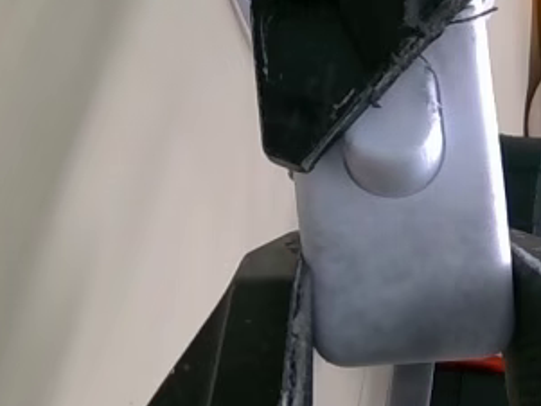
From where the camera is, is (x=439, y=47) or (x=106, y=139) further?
(x=106, y=139)

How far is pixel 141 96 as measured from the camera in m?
0.20

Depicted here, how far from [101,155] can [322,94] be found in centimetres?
12.4

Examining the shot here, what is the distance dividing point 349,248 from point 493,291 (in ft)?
0.06

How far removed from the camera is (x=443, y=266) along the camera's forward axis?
0.262 ft

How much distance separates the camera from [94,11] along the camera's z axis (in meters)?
0.19

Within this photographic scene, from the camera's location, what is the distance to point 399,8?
0.224 ft

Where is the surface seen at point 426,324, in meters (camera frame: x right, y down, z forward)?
(0.018, 0.014, 0.081)

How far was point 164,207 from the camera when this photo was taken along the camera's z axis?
0.676 feet

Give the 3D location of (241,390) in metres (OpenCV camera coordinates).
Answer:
(-0.003, 0.017, 0.067)

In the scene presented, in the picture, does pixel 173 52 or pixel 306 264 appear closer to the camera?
pixel 306 264

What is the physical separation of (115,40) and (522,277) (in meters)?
0.14

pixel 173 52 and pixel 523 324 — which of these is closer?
pixel 523 324

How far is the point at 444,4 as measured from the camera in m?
0.07

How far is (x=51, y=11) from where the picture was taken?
0.580ft

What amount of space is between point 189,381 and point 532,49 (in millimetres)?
572

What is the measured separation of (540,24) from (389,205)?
572mm

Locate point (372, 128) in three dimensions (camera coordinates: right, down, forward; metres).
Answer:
(0.011, -0.008, 0.078)

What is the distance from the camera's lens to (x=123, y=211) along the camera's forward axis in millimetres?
193

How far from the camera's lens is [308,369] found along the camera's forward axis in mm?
77

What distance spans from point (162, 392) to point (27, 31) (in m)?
0.13
